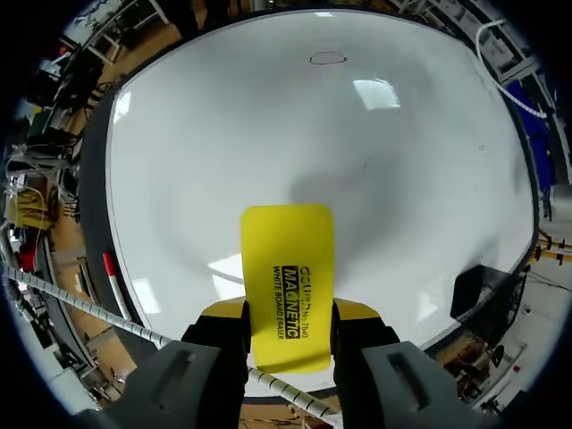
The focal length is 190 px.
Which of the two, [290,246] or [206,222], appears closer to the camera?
[290,246]

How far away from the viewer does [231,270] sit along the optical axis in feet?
0.60

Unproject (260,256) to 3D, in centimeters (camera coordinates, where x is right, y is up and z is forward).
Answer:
(-1.4, -1.8, 8.8)

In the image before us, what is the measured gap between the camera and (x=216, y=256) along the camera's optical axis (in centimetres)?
18.2

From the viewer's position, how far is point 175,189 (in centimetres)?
18.2

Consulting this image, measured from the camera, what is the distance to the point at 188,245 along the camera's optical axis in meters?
0.18

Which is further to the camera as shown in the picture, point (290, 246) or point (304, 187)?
point (304, 187)

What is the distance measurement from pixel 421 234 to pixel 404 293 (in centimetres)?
7.0

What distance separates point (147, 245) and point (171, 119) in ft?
0.53

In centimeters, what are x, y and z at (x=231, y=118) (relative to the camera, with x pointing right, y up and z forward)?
(-6.5, 11.0, 17.8)

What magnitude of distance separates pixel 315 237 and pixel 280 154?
0.12m

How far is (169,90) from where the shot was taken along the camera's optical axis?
0.18 metres

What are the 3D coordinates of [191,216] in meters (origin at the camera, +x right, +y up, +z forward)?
(-0.105, 0.002, 0.182)

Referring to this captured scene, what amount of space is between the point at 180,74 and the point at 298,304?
31.7cm

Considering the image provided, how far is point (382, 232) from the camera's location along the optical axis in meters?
0.18

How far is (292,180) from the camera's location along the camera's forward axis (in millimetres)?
178

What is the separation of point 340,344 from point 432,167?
0.705ft

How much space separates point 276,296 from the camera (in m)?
0.09

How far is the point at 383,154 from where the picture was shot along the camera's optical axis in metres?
0.17

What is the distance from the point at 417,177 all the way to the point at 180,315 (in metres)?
0.33

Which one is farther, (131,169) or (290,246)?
(131,169)
